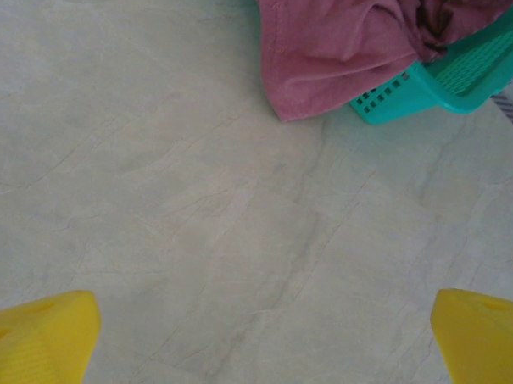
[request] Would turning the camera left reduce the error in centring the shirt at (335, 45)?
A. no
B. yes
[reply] A.
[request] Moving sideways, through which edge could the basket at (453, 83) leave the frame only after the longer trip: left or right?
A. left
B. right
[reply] A.
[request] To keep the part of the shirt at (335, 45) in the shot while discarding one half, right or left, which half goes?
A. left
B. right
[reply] A.
